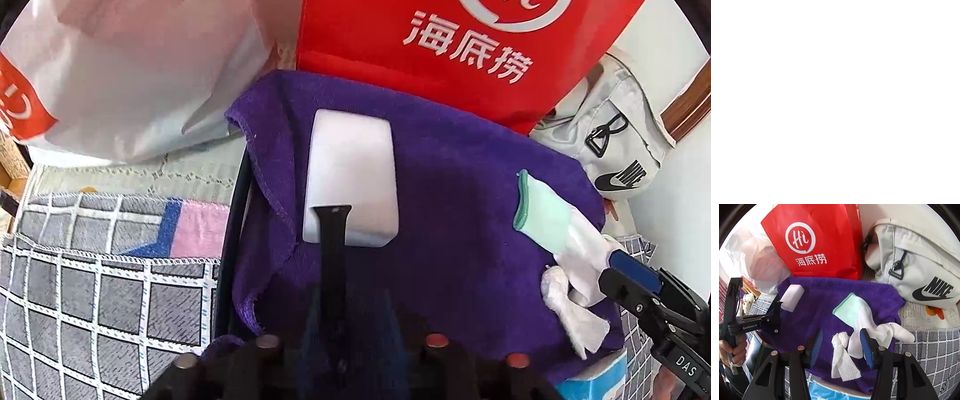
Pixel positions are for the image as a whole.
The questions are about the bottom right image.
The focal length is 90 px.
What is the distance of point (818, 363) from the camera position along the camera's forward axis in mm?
158

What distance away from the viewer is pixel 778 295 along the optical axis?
0.846 ft

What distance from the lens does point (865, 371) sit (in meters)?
0.125

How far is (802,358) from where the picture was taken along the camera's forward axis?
0.066 m

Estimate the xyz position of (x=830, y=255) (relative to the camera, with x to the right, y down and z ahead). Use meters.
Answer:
(-0.023, -0.110, 0.179)

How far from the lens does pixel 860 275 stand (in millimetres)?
229

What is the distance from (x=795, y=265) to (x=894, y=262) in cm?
25.9

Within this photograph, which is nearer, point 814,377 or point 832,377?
point 832,377

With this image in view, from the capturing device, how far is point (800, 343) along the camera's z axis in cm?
18.5

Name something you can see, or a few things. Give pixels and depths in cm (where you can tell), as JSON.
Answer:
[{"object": "green cuff", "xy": [854, 312], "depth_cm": 18.2}, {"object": "grey Nike bag", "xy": [915, 261], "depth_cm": 11.7}, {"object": "purple towel", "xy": [824, 300], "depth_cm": 23.4}, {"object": "twisted white tissue", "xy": [841, 349], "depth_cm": 15.0}, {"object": "blue tissue pack", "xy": [833, 392]}, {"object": "red paper bag", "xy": [817, 243], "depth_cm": 15.6}]

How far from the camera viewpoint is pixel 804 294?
0.264 m

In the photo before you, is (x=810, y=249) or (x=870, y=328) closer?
(x=870, y=328)

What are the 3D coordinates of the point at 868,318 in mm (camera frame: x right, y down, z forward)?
(42, 19, 141)

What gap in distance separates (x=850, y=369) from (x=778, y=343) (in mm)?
191

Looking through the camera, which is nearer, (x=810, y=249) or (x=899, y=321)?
(x=899, y=321)

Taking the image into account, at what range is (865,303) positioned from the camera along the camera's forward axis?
18.5cm

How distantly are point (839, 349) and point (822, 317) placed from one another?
8.7 cm

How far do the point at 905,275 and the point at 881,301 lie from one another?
0.079 meters
